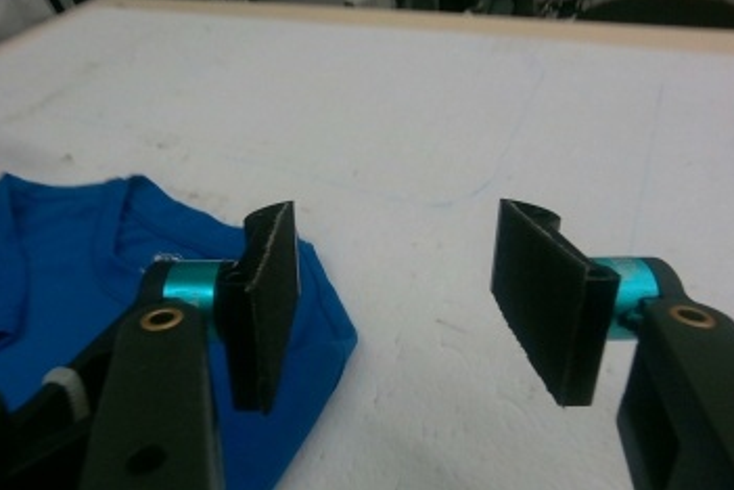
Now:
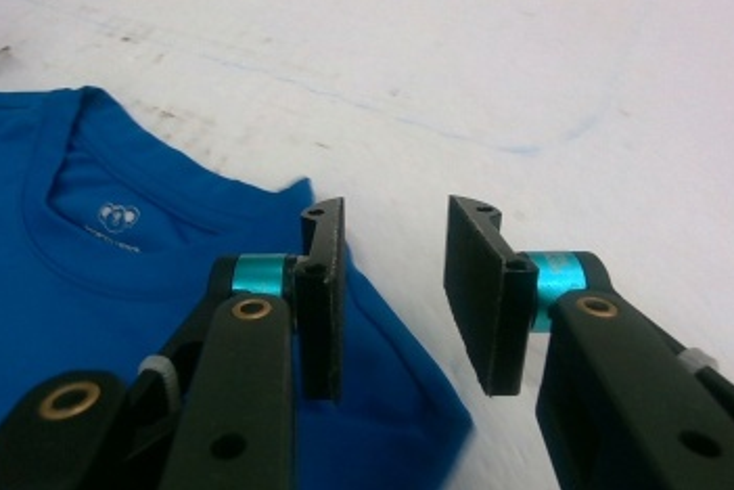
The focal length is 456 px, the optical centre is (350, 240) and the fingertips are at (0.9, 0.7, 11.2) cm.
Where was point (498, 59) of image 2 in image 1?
[426, 148]
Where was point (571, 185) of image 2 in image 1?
[473, 225]
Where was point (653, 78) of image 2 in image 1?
[528, 155]
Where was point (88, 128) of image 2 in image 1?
[136, 204]
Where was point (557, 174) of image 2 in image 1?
[464, 219]
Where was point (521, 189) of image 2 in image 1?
[441, 229]
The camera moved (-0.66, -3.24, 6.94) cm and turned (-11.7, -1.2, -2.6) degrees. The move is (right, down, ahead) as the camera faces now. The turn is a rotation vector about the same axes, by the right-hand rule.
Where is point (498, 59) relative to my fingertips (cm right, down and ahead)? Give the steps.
Match in image 1: (426, 148)
Lens distortion: small
With the camera's turn undone = (426, 148) rotated by (11.7, 1.2, 2.6) degrees = (448, 49)
Parallax in x = 448 - 498 = -50 px
Pixels from centre = 448 - 350 = 98 px
Depth = (focal length * move right - pixels from centre * move ahead) / parallax = (456 * (-0.66) - 98 * 6.94) / (-50) = (-300.96 - 680.12) / (-50) = -981.08 / (-50) = 19.6 cm
Right of the camera = (x - centre x) * depth / focal length = (498 - 350) * 19.6 / 456 = 6.4 cm
Down from the camera = (y - centre y) * depth / focal length = (59 - 240) * 19.6 / 456 = -7.8 cm
Offset = (right, down, depth) - fingertips = (6.4, -7.8, 19.6) - (0.9, 0.7, 11.2) = (5.5, -8.5, 8.4) cm
Would closing now pinch that exact spot? no
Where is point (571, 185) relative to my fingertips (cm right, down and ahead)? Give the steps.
Match in image 1: (473, 225)
Lens distortion: small
With the camera's turn undone = (473, 225) rotated by (11.7, 1.2, 2.6) degrees = (490, 136)
Parallax in x = 490 - 571 = -81 px
Pixels from centre = 490 - 350 = 140 px
Depth = (focal length * move right - pixels from centre * move ahead) / parallax = (456 * (-0.66) - 140 * 6.94) / (-81) = (-300.96 - 971.6) / (-81) = -1272.56 / (-81) = 15.7 cm
Right of the camera = (x - centre x) * depth / focal length = (571 - 350) * 15.7 / 456 = 7.6 cm
Down from the camera = (y - centre y) * depth / focal length = (185 - 240) * 15.7 / 456 = -1.9 cm
Offset = (right, down, depth) - fingertips = (7.6, -1.9, 15.7) - (0.9, 0.7, 11.2) = (6.7, -2.6, 4.5) cm
Would closing now pinch that exact spot? no
